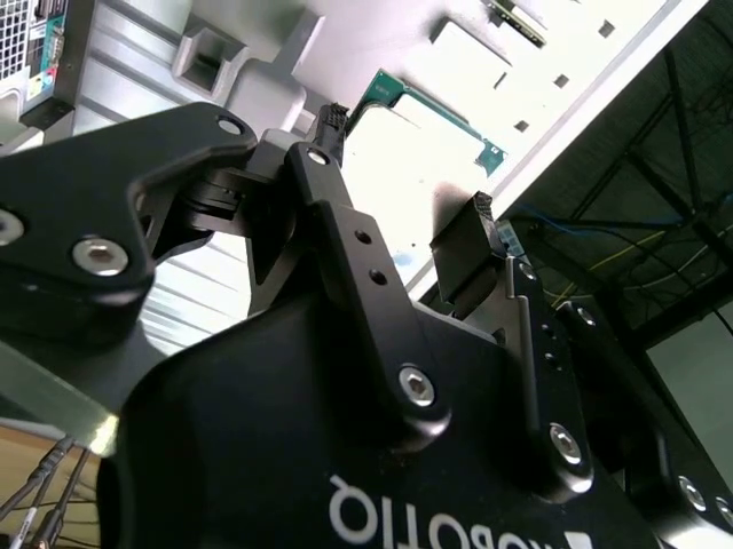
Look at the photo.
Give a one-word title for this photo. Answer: Gripper
The surface at (387,153) further away than the surface at (116,262)? Write 1 for yes and 0 for no. Answer: 1
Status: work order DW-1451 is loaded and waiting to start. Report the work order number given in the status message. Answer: DW-1451
Let me know the depth of the point seen at (424,144). Answer in a sentence. Answer: The depth is 14.4 cm.
The surface at (307,326) — depth? Tell me briefly. Answer: 7.8 cm, roughly.
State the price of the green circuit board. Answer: I can't tell the price of the green circuit board from a photo.
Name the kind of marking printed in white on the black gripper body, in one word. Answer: Lettering
